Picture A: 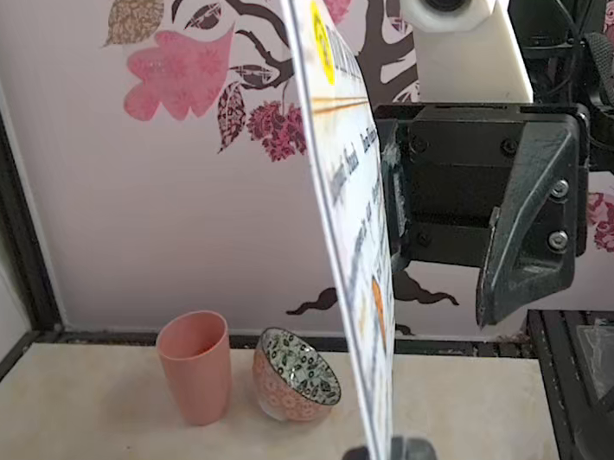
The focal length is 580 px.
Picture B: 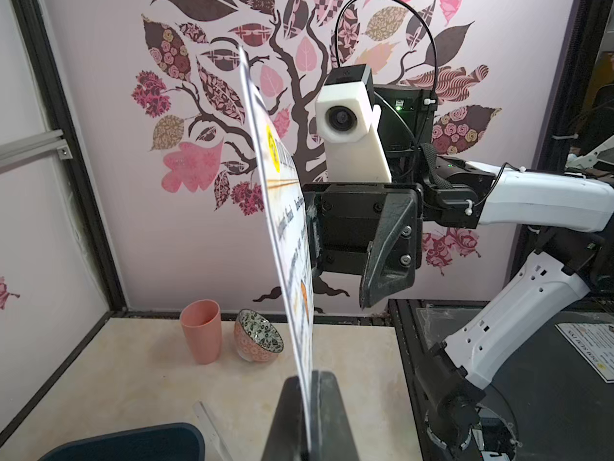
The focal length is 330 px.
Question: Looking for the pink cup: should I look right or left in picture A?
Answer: left

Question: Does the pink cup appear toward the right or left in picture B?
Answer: left

